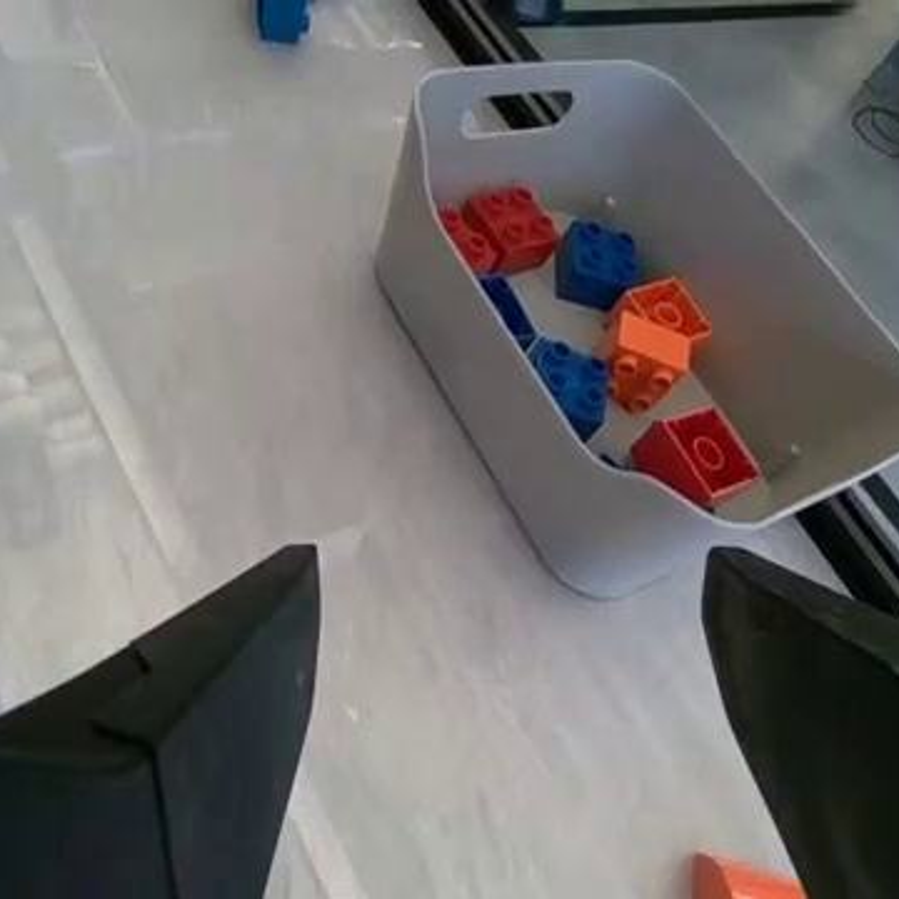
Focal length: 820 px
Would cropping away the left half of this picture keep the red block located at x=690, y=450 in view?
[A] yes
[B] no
A
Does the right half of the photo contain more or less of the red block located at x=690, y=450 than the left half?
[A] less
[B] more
B
